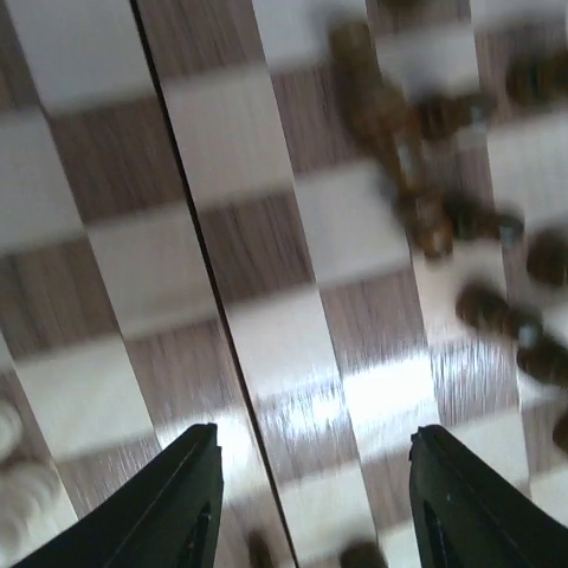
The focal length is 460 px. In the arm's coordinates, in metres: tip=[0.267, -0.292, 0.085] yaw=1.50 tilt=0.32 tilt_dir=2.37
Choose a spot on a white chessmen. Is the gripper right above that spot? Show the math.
White chessmen: pixel (26, 494)
Where the gripper would land: (285, 372)
Gap right in the image ≈ -0.075 m
Gap up in the image ≈ -0.030 m
Image right, in the arm's axes = (cos(yaw), sin(yaw)) = (cos(1.50), sin(1.50)) = (0.071, 0.997)
Image up, in the arm's axes = (-sin(yaw), cos(yaw)) = (-0.997, 0.071)
Move = gap right · image right + gap up · image up = -0.075 · (0.071, 0.997) + (-0.030) · (-0.997, 0.071) = (0.025, -0.077) m
Goal = tip + move = (0.267, -0.292) + (0.025, -0.077) = (0.292, -0.369) m
Distance to move = √(0.025² + (-0.077)²) = 0.081 m
Lined up (within 0.02 m)? 0.081 ≥ 0.02, so no
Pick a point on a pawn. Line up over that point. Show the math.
Pawn: pixel (484, 310)
Where the gripper would land: (285, 372)
Gap right in the image ≈ 0.058 m
Gap up in the image ≈ 0.018 m
Image right, in the arm's axes = (cos(yaw), sin(yaw)) = (cos(1.50), sin(1.50)) = (0.071, 0.997)
Image up, in the arm's axes = (-sin(yaw), cos(yaw)) = (-0.997, 0.071)
Move = gap right · image right + gap up · image up = 0.058 · (0.071, 0.997) + 0.018 · (-0.997, 0.071) = (-0.014, 0.059) m
Goal = tip + move = (0.267, -0.292) + (-0.014, 0.059) = (0.253, -0.233) m
Distance to move = √((-0.014)² + 0.059²) = 0.061 m
Lined up to begin with (within 0.02 m)? 0.061 ≥ 0.02, so no
